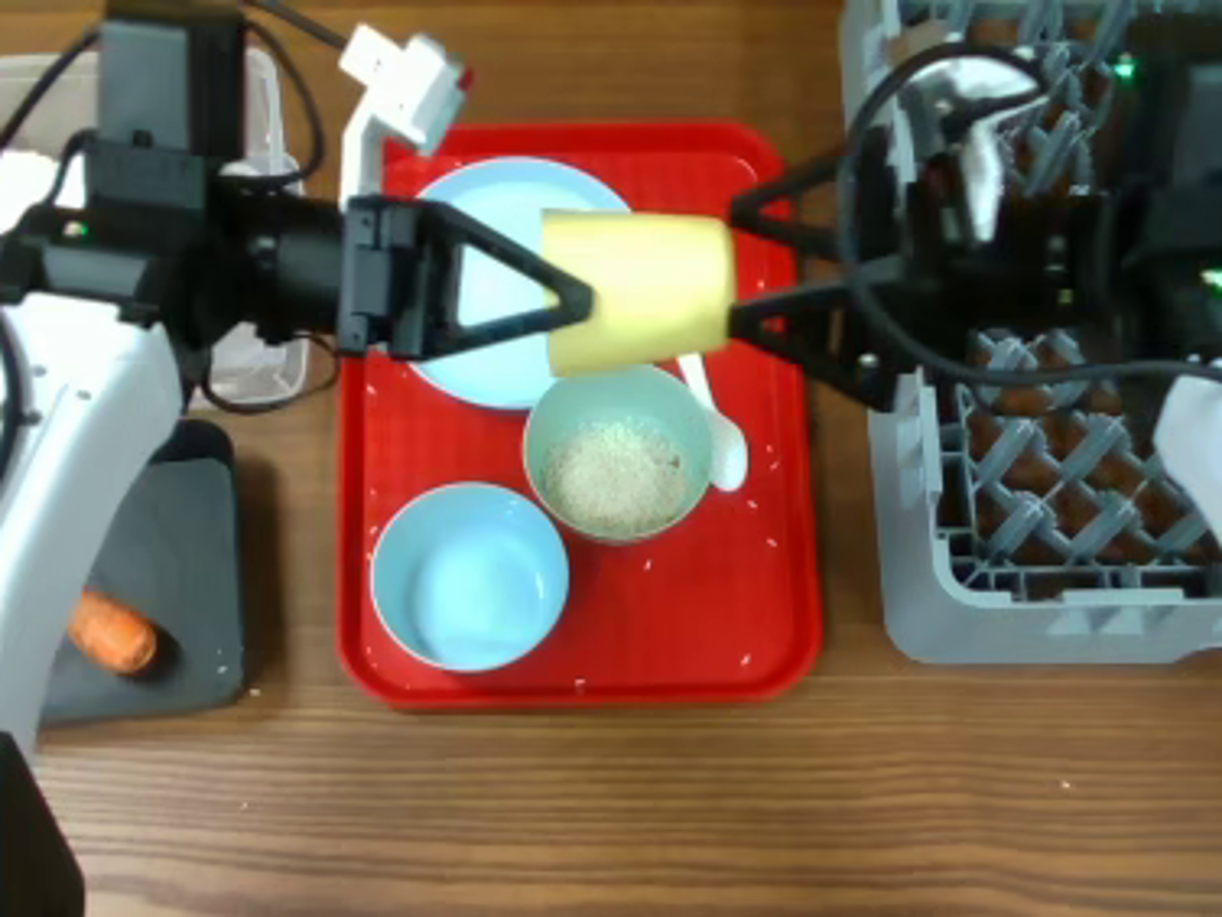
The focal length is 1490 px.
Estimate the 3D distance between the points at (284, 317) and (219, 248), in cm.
5.8
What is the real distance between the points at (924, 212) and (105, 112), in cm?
33.7
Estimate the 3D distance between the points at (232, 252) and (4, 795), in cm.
25.6
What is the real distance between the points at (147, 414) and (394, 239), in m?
0.123
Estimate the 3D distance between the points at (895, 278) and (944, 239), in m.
0.034
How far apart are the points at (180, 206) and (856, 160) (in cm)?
30.5
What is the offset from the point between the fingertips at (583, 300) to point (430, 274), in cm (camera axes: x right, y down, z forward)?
-6.5, -0.9, -1.1
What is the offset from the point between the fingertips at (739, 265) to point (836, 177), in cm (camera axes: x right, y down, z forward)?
4.8, -4.5, 2.1
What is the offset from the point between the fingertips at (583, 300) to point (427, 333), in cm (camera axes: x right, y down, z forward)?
-6.6, 1.6, -1.2
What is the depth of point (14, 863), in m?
0.444
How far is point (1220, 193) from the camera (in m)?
0.591
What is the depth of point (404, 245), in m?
0.598
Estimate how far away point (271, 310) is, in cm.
63.2
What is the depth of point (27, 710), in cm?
47.7
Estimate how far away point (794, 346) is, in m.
0.629
